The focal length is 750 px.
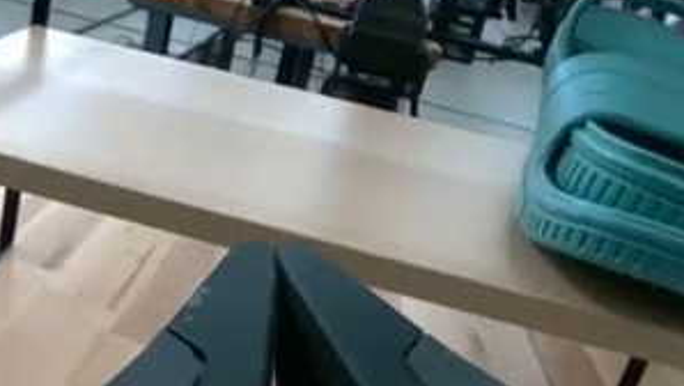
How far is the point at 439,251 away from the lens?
0.274m

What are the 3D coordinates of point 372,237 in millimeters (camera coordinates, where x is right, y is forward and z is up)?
(9, 268, -15)

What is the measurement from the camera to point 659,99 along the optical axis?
0.301m

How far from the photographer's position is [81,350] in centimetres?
39.8

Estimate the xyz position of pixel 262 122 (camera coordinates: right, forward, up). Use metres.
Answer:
(-0.040, 0.369, 0.035)

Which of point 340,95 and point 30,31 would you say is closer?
point 30,31

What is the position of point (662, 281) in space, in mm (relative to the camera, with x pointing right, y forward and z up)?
(100, 260, -28)

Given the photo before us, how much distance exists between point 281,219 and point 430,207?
80 mm

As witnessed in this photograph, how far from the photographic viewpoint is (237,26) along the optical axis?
6.711ft

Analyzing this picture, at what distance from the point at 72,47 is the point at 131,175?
185mm

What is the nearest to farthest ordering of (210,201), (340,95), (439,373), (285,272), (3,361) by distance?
(439,373) < (285,272) < (210,201) < (3,361) < (340,95)

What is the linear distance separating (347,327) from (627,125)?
0.222 metres

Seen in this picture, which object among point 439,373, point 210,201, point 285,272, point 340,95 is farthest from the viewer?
point 340,95

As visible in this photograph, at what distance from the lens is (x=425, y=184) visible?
34.1 centimetres

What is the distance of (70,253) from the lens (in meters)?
0.483

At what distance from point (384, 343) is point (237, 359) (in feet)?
0.047

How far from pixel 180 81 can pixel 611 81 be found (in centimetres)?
21.6

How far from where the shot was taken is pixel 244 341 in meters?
0.072

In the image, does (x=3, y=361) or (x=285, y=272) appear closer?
(x=285, y=272)

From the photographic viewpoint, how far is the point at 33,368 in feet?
1.223

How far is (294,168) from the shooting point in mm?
317

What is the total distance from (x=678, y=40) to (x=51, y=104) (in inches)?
11.03

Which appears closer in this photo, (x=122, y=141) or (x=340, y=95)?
(x=122, y=141)
